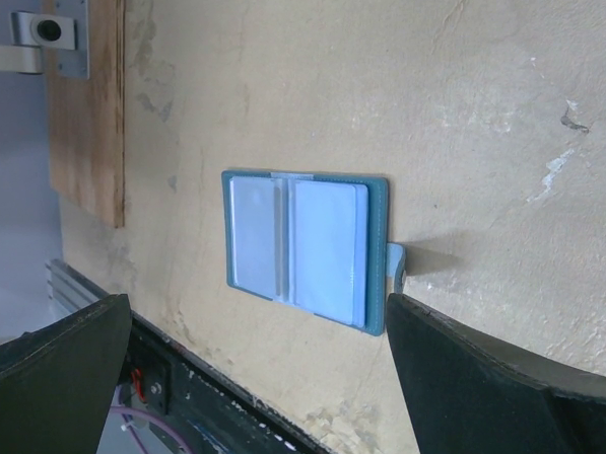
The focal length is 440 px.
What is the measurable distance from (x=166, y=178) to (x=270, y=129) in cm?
16.1

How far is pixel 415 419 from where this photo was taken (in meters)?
0.121

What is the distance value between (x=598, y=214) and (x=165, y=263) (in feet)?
1.278

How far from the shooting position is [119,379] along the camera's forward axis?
0.543m

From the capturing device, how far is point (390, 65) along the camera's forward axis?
266 mm

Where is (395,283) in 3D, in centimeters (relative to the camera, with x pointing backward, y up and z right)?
(-28.1, -3.5, 5.7)

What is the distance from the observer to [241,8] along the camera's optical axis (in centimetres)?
34.0

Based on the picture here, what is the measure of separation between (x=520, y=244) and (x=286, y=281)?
0.165m

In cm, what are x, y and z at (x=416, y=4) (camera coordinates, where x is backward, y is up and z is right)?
(-25.0, 12.3, 6.2)

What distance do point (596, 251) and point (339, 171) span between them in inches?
5.87

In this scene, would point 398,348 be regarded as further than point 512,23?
No

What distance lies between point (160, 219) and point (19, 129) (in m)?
0.365

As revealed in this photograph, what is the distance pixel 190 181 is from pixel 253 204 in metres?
0.101

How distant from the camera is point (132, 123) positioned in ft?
1.570

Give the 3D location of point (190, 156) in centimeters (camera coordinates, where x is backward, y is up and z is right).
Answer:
(-41.3, 6.7, -10.8)

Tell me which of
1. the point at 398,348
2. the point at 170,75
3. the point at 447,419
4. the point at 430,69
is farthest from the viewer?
the point at 170,75

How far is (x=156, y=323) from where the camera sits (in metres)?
0.509

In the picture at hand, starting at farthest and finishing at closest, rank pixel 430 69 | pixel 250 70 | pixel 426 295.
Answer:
1. pixel 250 70
2. pixel 426 295
3. pixel 430 69

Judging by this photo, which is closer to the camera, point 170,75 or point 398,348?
point 398,348

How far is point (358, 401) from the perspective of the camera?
321mm

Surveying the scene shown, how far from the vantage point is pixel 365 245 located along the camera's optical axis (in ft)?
0.938

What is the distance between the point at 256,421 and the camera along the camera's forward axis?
401 millimetres

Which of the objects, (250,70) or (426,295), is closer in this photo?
(426,295)
